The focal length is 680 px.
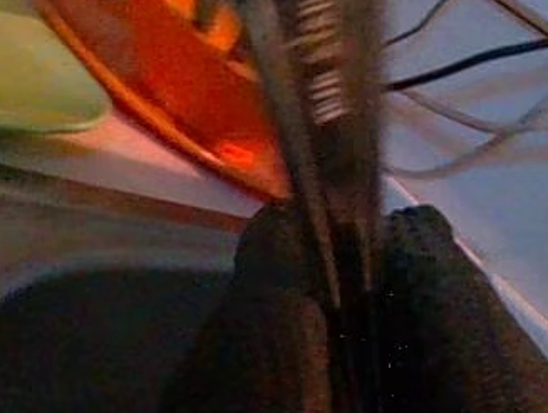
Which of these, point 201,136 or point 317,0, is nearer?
point 317,0

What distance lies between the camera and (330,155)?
0.233ft

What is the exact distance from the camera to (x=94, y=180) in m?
0.266

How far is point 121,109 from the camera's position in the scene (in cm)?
34.9

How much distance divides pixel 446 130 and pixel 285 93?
48.3cm

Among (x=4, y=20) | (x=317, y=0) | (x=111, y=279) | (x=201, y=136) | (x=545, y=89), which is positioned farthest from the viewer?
(x=545, y=89)

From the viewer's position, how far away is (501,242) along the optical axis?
49.3 cm

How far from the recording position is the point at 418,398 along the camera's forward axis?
0.066m

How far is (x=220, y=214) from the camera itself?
32.6 cm

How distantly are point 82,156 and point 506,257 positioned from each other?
0.333m

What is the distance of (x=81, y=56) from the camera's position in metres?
0.347

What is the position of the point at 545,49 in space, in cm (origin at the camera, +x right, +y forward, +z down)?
(19.5, 46.8, -11.2)

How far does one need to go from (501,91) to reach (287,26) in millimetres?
459

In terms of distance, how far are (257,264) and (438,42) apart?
482mm

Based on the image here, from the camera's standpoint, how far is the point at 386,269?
0.079 m

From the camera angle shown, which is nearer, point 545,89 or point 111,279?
point 111,279

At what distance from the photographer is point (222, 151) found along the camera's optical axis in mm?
372

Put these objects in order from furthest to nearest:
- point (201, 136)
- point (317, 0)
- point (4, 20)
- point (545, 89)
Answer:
point (545, 89) > point (201, 136) > point (4, 20) > point (317, 0)

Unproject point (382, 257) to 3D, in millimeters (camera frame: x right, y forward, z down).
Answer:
(13, 81, 6)

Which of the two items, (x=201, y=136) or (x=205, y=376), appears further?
(x=201, y=136)

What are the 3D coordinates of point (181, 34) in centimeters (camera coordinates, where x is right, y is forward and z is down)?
(-4.7, 34.1, -8.8)

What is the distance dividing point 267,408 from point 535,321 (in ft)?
1.480

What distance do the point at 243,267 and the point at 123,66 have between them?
322 mm
